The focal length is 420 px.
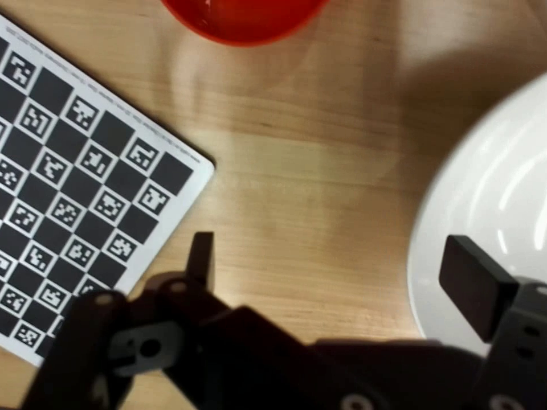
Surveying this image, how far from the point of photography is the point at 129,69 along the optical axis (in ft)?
0.747

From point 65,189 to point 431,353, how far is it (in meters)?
0.224

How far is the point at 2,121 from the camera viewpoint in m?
0.232

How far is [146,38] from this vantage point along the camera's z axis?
0.223m

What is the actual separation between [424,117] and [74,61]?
0.196 metres

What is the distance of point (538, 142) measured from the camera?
226mm

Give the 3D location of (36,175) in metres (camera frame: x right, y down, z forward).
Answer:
(-0.141, -0.018, 0.243)

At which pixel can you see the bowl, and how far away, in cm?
[544,148], 22.8 cm

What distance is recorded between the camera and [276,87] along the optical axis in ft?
0.756

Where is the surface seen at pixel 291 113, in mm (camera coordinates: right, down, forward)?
(10, -52, 235)

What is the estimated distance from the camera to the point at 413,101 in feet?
0.762

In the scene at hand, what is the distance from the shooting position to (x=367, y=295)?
0.275 metres

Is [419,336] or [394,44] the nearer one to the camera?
[394,44]

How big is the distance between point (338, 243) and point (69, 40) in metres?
0.194

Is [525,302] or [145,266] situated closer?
[525,302]

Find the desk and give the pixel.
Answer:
[305,228]

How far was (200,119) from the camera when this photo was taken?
0.777ft

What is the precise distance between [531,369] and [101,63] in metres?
0.232

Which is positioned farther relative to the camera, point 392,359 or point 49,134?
point 49,134
